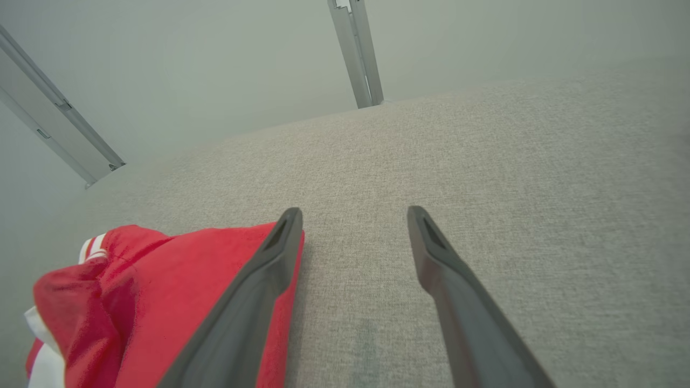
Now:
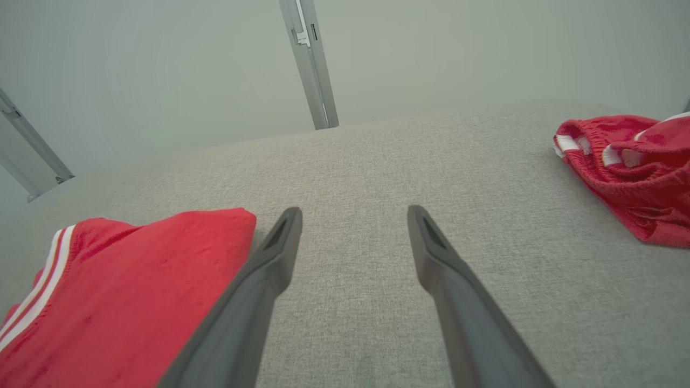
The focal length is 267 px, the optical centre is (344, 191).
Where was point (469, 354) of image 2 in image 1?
on the gripper
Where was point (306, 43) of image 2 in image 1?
[346, 6]
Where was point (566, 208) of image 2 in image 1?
out of view
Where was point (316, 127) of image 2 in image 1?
[358, 104]
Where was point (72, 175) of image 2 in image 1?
[123, 163]
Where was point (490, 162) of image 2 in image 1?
[619, 149]
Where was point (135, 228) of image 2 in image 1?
[166, 239]
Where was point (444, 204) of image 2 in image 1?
[563, 214]
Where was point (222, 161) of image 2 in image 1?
[260, 151]
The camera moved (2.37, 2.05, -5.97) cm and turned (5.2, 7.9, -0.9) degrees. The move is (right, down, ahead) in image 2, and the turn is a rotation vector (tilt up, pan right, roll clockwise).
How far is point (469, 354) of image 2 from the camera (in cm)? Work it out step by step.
Match in image 1: it moves with the camera, so can't triangulate
Depth by eye ≈ 5.9 cm
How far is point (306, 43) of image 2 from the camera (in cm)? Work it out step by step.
Match in image 1: (346, 6)
Lens distortion: small
With the camera's turn undone = (346, 6) rotated by (-5.2, -7.9, 0.9) degrees = (312, 38)
Parallax in x = 312 − 306 = 6 px, too small to triangulate
Depth by eye ≈ 65.6 cm
